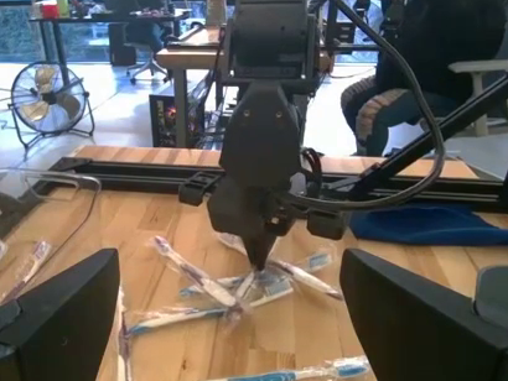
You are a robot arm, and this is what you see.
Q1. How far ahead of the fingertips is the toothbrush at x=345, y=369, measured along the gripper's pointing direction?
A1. 186 mm.

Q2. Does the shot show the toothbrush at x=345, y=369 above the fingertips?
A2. No.

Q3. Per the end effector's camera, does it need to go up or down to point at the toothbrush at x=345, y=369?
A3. Down.

